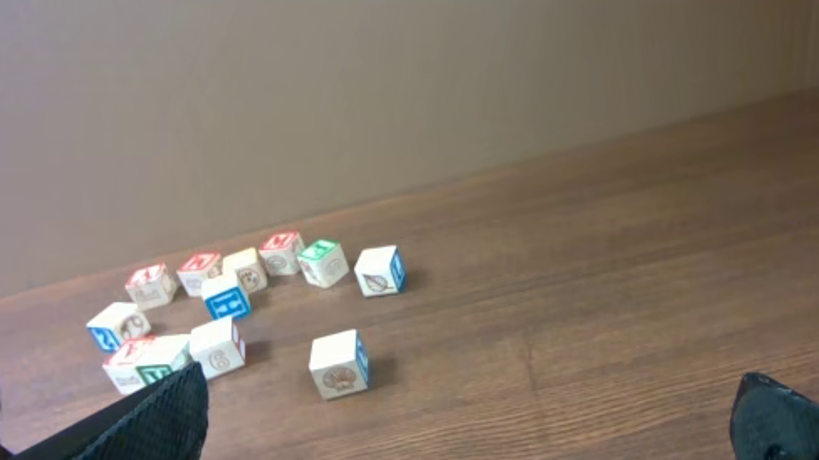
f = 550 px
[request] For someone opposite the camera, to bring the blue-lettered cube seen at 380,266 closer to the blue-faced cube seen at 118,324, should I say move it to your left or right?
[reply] right
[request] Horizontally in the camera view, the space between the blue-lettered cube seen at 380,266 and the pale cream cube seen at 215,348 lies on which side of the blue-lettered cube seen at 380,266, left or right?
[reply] left
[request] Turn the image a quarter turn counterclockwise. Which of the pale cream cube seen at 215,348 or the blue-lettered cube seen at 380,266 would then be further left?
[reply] the blue-lettered cube
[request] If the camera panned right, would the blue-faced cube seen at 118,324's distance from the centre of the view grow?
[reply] yes
